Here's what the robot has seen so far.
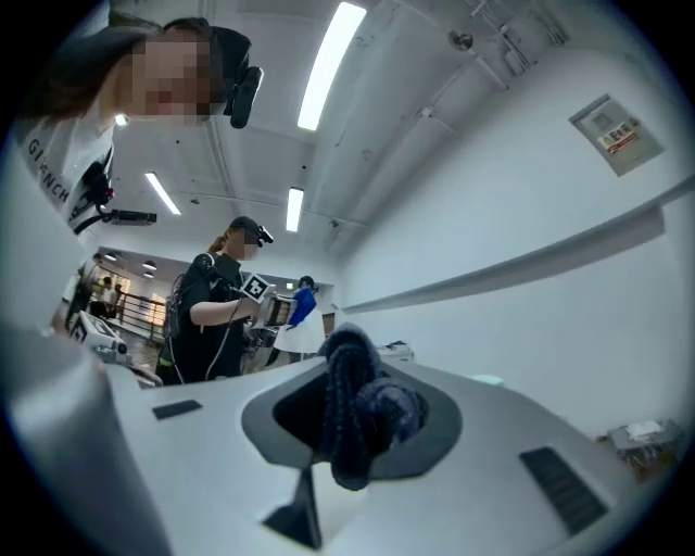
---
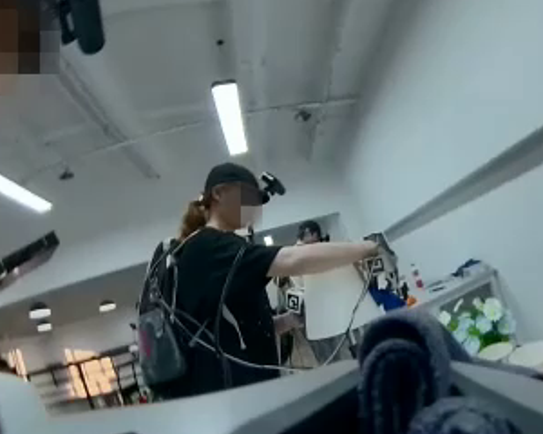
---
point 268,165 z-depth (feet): 15.7
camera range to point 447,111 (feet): 5.3
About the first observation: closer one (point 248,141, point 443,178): point 443,178
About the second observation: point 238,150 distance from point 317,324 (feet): 10.3
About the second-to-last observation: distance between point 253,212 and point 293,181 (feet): 4.8
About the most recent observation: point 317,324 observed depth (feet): 2.3
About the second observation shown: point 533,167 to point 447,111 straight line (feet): 2.6
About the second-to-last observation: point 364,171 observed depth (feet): 7.9
